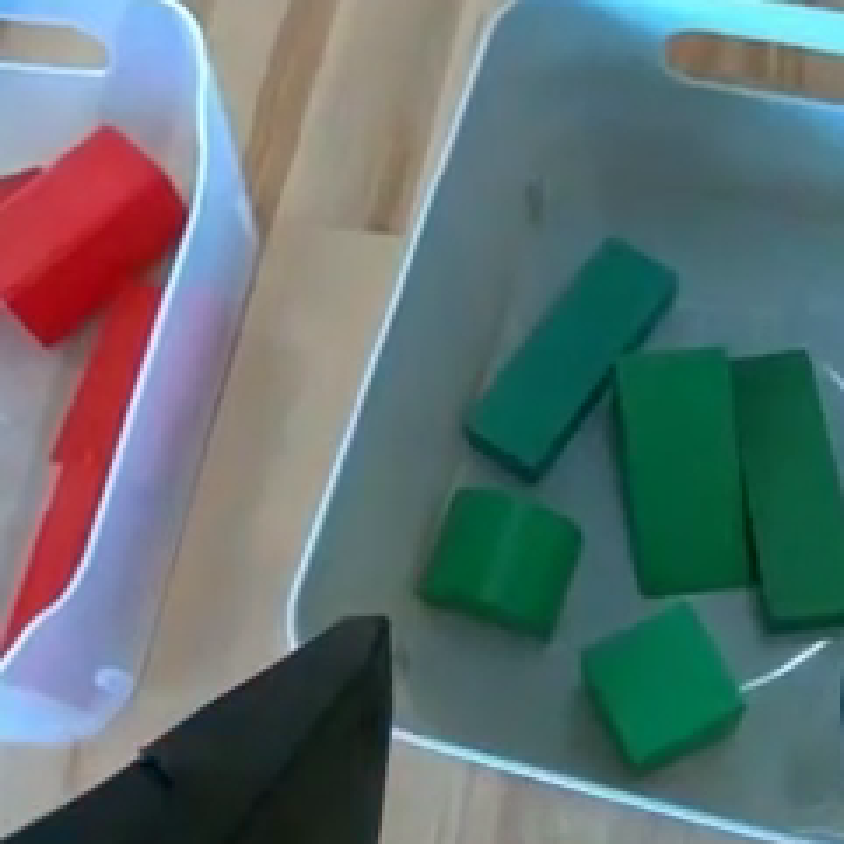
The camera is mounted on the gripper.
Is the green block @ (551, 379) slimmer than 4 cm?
yes
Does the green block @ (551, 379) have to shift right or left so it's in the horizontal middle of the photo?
left
